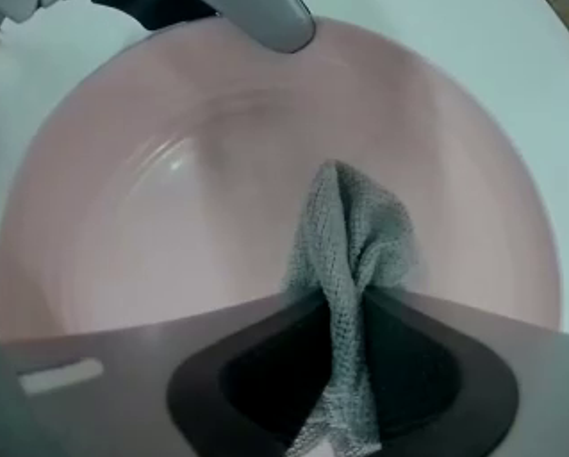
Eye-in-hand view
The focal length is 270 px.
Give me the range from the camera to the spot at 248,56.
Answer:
120 millimetres
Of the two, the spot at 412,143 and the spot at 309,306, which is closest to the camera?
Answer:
the spot at 309,306
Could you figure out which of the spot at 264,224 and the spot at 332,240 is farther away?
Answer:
the spot at 264,224
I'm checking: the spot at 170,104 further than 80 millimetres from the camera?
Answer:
yes
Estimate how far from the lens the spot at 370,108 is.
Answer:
123 millimetres
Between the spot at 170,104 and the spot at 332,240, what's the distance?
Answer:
105 millimetres
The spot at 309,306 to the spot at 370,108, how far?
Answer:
98 millimetres
